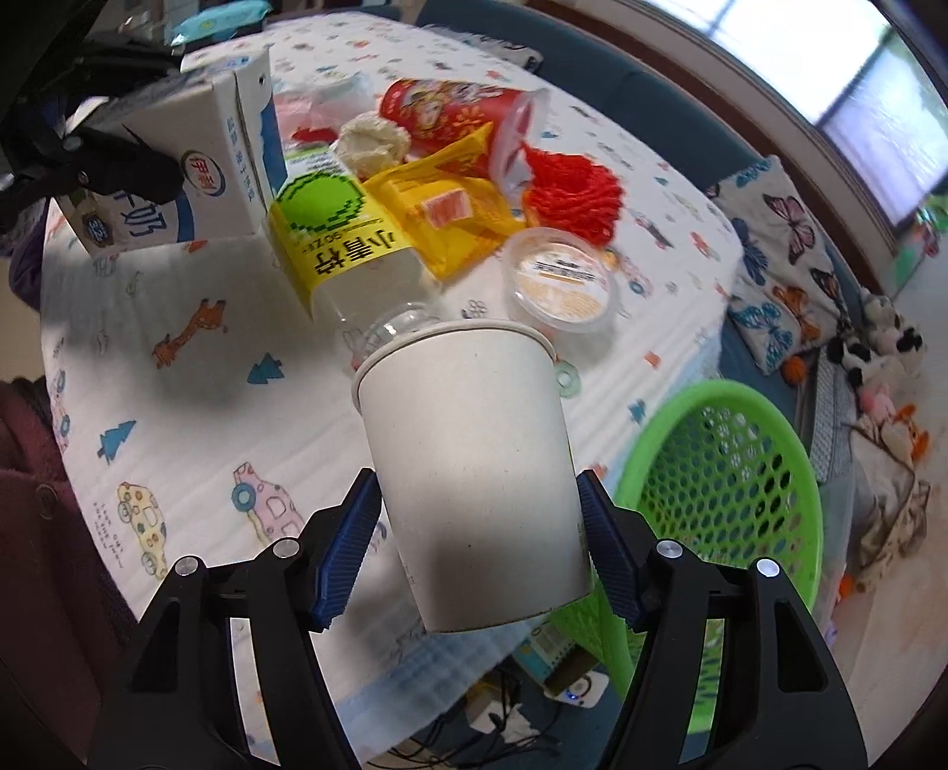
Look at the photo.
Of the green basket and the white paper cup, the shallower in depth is the white paper cup.
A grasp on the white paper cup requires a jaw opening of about 5.6 cm.
